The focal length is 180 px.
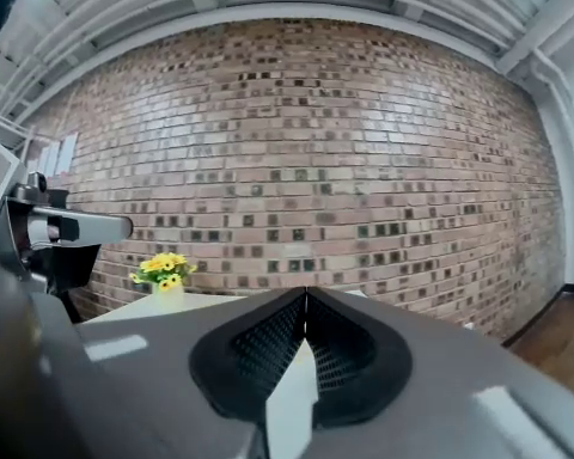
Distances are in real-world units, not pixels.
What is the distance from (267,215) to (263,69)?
0.72 metres

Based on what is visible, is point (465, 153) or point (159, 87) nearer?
point (465, 153)

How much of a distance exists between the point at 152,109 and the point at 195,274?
847 mm

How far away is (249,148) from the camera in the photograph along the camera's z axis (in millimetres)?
686

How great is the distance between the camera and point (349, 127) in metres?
0.67

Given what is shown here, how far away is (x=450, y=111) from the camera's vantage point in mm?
633

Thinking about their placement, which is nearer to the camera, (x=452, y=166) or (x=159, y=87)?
(x=452, y=166)

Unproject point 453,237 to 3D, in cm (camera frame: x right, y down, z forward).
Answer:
(76.3, 6.5, 64.3)

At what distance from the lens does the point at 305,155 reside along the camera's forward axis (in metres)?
0.68

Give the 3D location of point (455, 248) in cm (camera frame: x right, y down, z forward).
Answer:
(76.9, 11.6, 64.3)

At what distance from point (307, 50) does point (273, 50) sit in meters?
0.19

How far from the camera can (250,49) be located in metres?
0.69

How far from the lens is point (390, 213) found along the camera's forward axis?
65.9cm

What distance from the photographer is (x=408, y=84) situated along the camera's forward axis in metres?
0.65

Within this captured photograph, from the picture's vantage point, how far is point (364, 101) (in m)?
0.66

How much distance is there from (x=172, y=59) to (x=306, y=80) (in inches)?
33.48

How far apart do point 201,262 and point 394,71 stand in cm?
133.0

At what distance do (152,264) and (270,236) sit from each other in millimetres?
404

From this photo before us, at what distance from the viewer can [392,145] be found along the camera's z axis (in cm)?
65.6

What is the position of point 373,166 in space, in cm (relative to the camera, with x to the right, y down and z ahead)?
(35.6, -25.4, 66.2)

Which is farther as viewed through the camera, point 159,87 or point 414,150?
point 159,87
